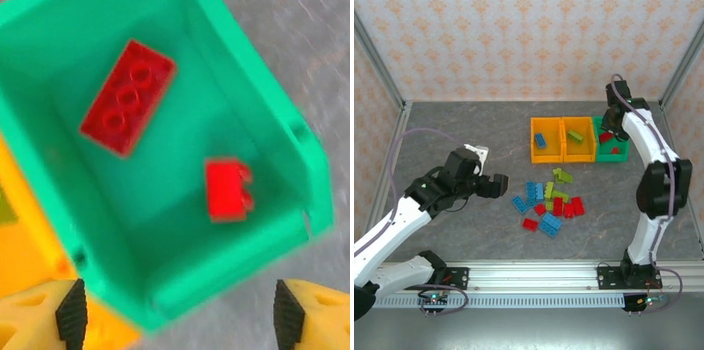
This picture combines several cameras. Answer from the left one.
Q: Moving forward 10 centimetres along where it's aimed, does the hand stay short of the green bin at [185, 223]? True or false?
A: true
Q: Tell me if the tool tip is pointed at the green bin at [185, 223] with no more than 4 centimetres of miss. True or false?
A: false
